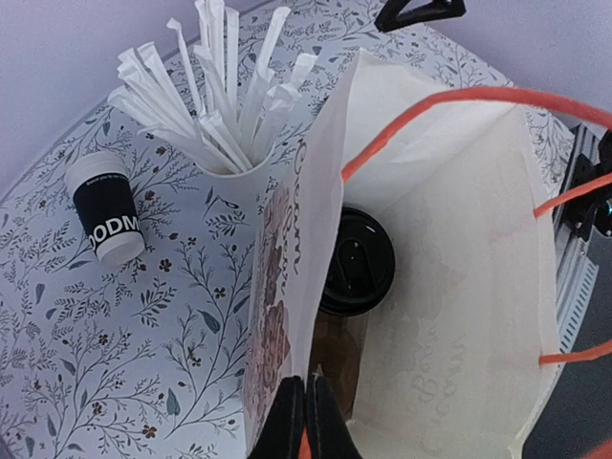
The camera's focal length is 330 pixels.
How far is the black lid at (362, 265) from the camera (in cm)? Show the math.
Physical size ≈ 7.2 cm
Edge pixels: (351, 315), (373, 219)
Apparent size = sqrt((373 - 351)^2 + (315 - 219)^2) = 98 px
Distance = focal length * physical size / apparent size = 330 * 7.2 / 98 = 24.2 cm
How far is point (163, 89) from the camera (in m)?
0.26
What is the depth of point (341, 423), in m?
0.07
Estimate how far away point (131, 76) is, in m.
0.20
